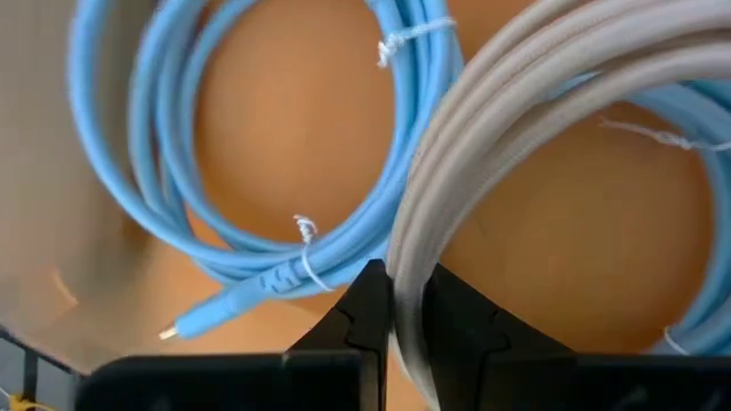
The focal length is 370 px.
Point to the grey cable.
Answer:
(537, 126)

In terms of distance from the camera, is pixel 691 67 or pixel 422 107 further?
pixel 422 107

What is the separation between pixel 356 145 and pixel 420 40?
4.5 cm

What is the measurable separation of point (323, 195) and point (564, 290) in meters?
0.098

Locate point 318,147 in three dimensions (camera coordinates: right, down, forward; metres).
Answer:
(-0.019, -0.024, 0.143)

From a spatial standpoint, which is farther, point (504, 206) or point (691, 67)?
point (504, 206)

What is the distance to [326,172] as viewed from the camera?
145 millimetres

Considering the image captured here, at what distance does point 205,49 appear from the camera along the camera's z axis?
13.7cm

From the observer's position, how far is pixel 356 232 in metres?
0.116

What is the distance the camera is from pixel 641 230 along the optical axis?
0.124 metres

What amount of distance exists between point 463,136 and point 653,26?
39 mm

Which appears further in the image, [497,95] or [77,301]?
[77,301]

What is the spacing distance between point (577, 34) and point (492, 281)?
9.4 centimetres

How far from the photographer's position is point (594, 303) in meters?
0.134

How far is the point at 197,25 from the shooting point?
137mm

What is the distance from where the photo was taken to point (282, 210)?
6.03 inches

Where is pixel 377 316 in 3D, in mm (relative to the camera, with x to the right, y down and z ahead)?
(2, 20, 70)

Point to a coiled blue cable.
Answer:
(229,148)

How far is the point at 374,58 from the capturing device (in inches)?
5.05
